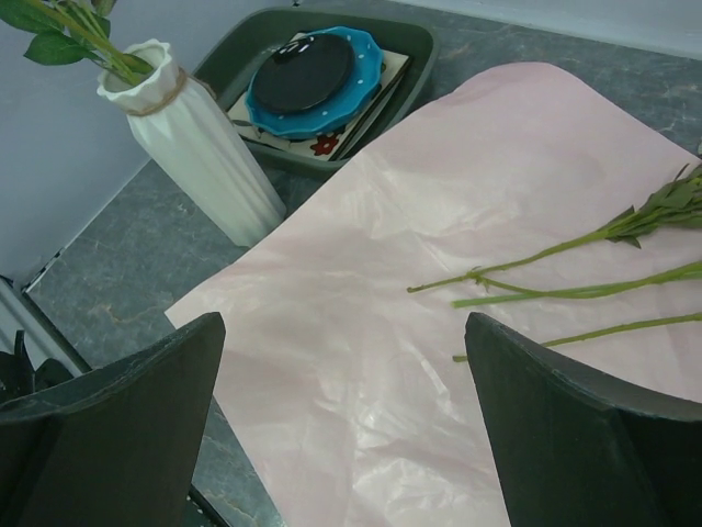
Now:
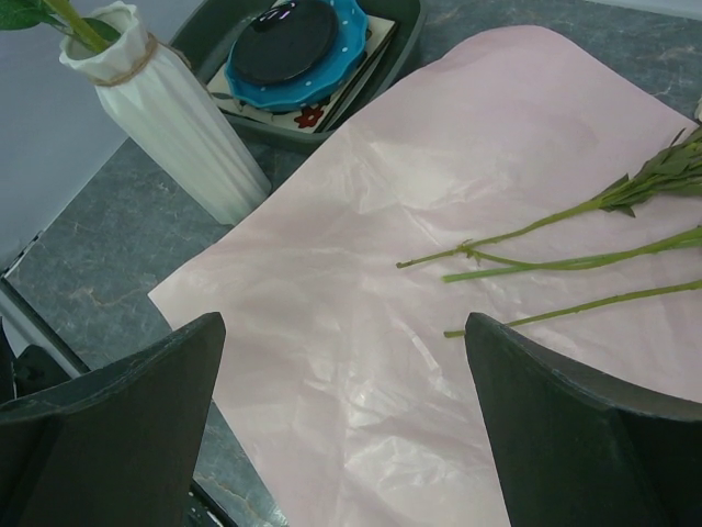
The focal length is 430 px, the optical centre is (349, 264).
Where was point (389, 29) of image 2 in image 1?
[403, 63]
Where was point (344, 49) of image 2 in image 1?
[360, 82]
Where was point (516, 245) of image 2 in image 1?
[524, 273]
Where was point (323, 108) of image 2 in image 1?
[338, 136]
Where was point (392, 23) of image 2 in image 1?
[405, 58]
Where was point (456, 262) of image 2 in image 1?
[465, 288]
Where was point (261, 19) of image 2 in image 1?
[281, 51]
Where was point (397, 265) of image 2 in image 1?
[408, 289]
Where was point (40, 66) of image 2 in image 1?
[71, 93]
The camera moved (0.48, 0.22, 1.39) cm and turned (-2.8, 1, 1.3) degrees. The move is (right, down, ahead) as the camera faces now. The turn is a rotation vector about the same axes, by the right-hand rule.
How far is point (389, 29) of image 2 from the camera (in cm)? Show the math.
In image 1: (403, 63)
Lens distortion: small
With the camera's turn undone = (403, 63) rotated by (2.8, -1, -1.3) degrees = (392, 36)
Shift in y = 36 − 29 = 7 px, too small to triangulate
Depth by eye ≈ 53.9 cm
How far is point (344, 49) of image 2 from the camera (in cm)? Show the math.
In image 1: (360, 82)
Lens distortion: small
With the camera's turn undone = (360, 82) rotated by (2.8, -1, -1.3) degrees = (348, 57)
Shift in y = 57 − 49 = 8 px, too small to triangulate
Depth by eye ≈ 52.0 cm
